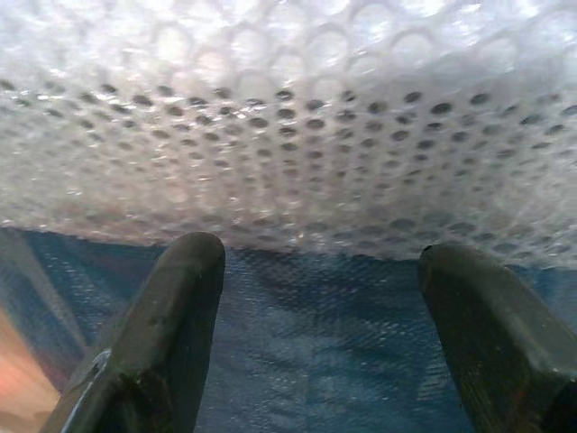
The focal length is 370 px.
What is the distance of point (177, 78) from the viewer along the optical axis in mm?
83

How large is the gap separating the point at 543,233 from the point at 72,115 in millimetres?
139

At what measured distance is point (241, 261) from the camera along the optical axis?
14.7 centimetres

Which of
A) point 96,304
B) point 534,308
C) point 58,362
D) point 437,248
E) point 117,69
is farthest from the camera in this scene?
point 58,362

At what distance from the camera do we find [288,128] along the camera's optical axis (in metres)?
0.090

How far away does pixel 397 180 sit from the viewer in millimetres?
101

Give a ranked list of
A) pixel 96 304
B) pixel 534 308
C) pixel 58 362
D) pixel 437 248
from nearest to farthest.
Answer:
pixel 534 308 < pixel 437 248 < pixel 96 304 < pixel 58 362

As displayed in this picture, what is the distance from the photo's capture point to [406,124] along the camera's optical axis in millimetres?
87

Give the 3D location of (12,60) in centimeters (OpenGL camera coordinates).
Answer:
(-6.6, 3.6, -8.6)

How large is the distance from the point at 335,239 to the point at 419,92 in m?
0.056

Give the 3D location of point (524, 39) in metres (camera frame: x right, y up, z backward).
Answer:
(0.044, 0.033, -0.069)

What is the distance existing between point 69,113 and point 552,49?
112 mm

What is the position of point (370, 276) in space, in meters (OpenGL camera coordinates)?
(0.030, -0.024, -0.140)

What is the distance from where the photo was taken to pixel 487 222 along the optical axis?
4.27 inches

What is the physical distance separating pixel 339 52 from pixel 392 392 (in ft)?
0.567

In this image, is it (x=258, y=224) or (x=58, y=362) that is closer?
(x=258, y=224)

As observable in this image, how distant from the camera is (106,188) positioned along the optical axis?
116mm

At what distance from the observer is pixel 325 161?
3.87 inches

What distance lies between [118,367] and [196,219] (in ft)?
0.232

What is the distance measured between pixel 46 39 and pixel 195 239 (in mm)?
56

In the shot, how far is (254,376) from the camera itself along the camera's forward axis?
0.195 metres

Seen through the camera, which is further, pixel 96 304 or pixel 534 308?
pixel 96 304

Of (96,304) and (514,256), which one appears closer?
(514,256)
